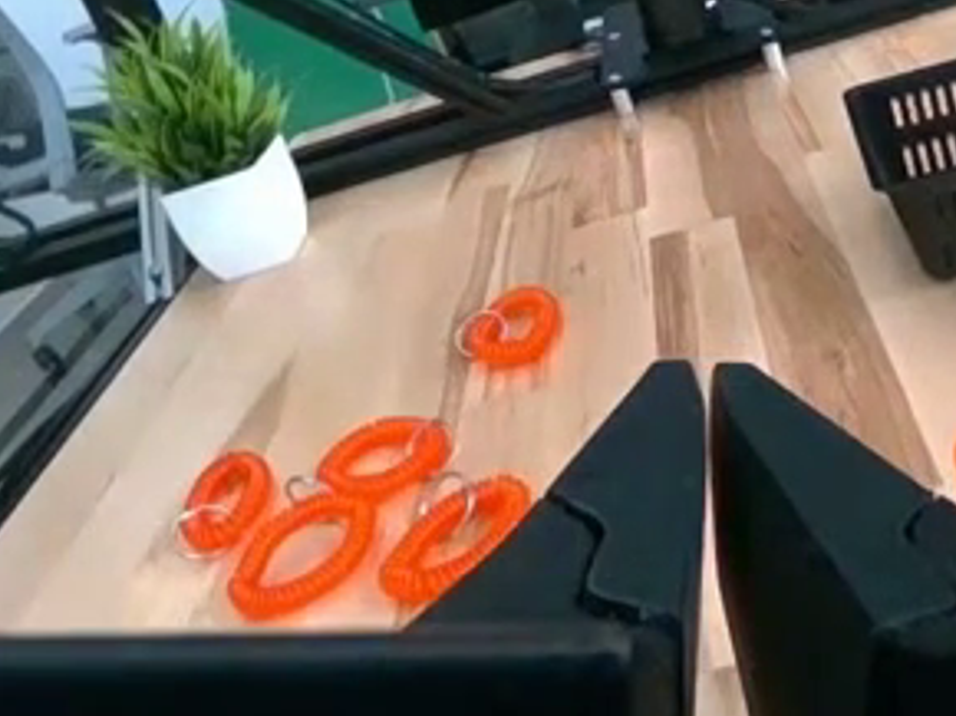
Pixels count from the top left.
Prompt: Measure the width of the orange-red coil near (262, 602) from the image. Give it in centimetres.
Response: 5.7 centimetres

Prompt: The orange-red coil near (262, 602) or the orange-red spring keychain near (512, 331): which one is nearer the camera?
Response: the orange-red coil

